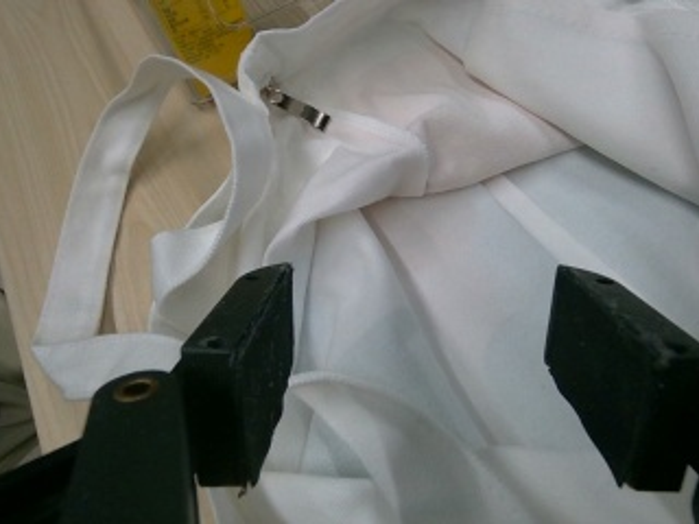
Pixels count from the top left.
Using depth, how far is point (658, 110) from point (652, 302)? A rough figure will do. Answer in a sentence.
My estimate is 0.08m.

Range to point (306, 306)? A rough figure will do. Answer in a sentence.
The camera is 0.21m from point (306, 306).

What's farther from the viewpoint: point (243, 435) or point (459, 387)? Answer in a sentence.
Point (459, 387), it's more distant.

